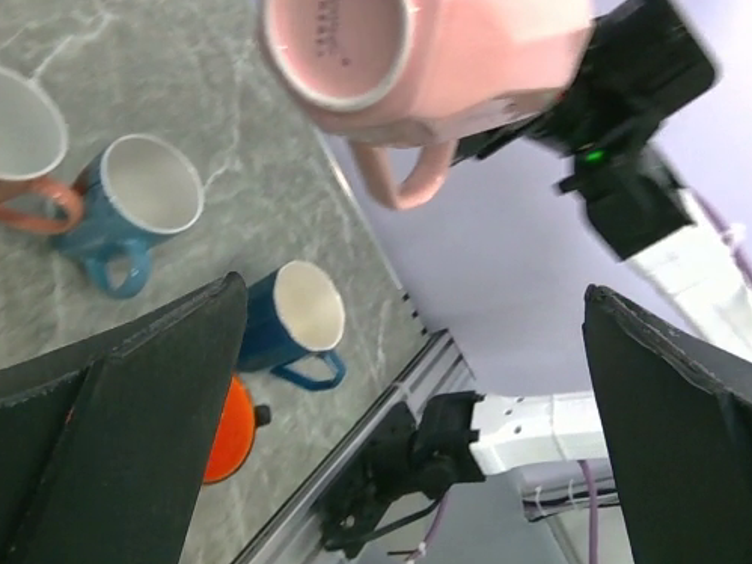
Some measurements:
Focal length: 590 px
> To align with the stationary gripper, must the orange mug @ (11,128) move right? Answer yes or no.
yes
> With the pale pink cup as the goal, is the required motion of the orange mug to the left or to the right in the image?
right
> Does moving the pale pink cup to where the orange mug is mean moving it farther from the camera or closer to the camera?
farther
